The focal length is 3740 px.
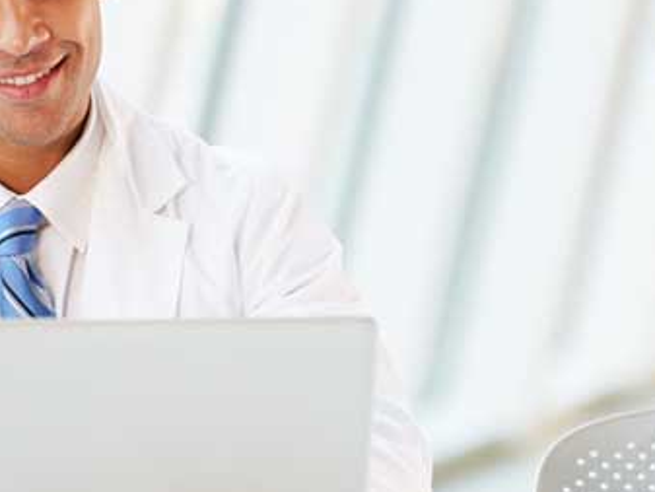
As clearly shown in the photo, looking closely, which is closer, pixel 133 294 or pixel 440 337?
pixel 133 294

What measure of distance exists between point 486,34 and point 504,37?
17cm

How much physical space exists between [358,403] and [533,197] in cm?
714

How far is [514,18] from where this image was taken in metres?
9.18

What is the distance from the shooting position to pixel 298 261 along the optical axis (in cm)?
384

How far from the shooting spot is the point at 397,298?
29.9 feet

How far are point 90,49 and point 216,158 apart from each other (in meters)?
0.26

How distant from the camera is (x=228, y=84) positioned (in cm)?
788

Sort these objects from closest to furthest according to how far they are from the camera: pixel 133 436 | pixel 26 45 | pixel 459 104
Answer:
1. pixel 133 436
2. pixel 26 45
3. pixel 459 104

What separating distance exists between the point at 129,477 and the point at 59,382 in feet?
0.34

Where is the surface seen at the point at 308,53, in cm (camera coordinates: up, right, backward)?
(39, -4, -755)

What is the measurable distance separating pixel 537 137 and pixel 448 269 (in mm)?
438

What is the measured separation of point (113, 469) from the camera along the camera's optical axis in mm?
2905

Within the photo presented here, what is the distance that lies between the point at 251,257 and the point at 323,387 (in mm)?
891

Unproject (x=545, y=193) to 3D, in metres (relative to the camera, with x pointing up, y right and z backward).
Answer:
(0.14, 0.59, -10.08)

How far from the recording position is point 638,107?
445 inches

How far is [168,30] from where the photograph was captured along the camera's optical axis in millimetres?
6550

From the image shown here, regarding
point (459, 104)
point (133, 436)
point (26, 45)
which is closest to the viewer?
point (133, 436)

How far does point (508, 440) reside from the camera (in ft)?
31.8

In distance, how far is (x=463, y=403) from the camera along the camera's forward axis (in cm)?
985

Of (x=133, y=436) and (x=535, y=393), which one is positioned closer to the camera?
(x=133, y=436)

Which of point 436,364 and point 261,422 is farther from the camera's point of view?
point 436,364

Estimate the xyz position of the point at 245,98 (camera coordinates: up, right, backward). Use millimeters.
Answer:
(304, -168, -7696)
